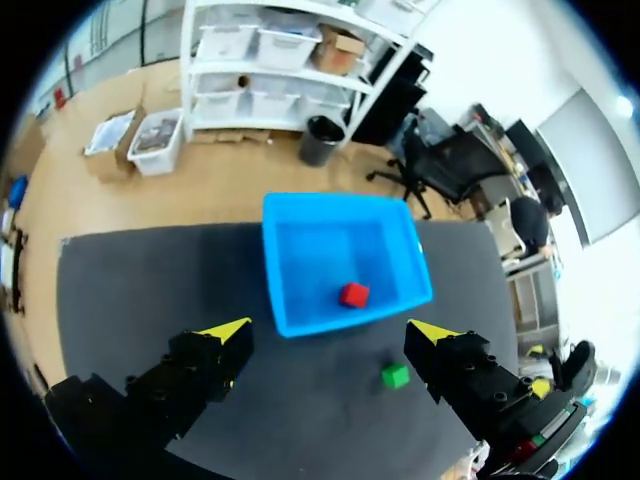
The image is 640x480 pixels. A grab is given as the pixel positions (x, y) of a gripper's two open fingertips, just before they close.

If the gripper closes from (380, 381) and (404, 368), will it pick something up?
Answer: Yes

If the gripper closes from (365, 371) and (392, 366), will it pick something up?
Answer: No

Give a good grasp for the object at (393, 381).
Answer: [[376, 386], [407, 365]]

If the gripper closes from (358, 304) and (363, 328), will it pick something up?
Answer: Yes

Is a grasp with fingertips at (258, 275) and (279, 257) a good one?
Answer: No

